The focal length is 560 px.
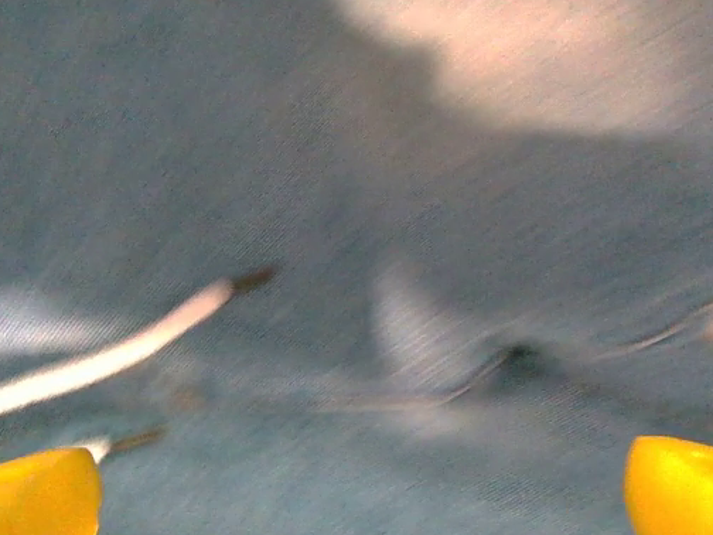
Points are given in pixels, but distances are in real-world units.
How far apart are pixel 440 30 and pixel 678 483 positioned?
0.625ft

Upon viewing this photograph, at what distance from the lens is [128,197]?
0.709 ft

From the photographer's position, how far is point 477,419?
0.702ft

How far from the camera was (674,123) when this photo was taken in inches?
8.71

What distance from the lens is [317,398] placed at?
0.213 m

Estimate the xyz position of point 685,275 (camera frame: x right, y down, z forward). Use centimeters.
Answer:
(12.9, 0.3, 21.8)

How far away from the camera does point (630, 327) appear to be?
0.217 meters

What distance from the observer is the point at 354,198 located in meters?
0.218

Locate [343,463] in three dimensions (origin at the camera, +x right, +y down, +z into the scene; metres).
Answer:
(-0.005, 0.075, 0.212)

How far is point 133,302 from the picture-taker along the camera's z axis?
0.702 ft

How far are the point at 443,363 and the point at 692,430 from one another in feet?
0.329

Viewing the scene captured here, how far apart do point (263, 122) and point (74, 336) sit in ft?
0.365

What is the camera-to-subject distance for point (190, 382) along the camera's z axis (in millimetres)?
213

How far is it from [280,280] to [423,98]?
0.092m

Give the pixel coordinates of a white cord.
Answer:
(61, 371)
